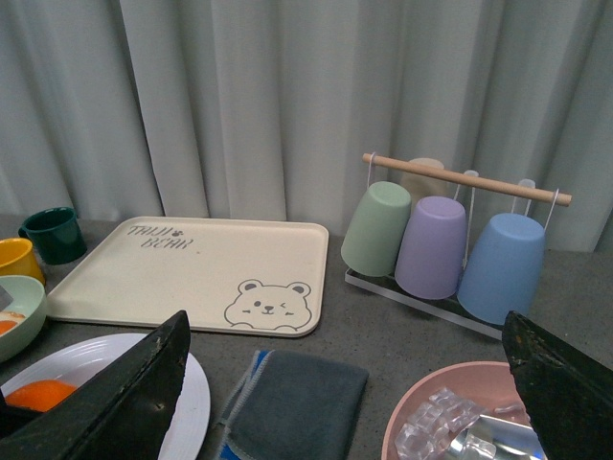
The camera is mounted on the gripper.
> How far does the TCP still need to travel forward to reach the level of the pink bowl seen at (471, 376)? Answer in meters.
0.134 meters
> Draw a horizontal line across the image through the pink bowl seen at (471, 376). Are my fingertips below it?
no
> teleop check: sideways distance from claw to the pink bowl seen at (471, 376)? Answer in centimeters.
12.6 centimeters to the right
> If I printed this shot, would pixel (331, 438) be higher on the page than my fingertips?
no
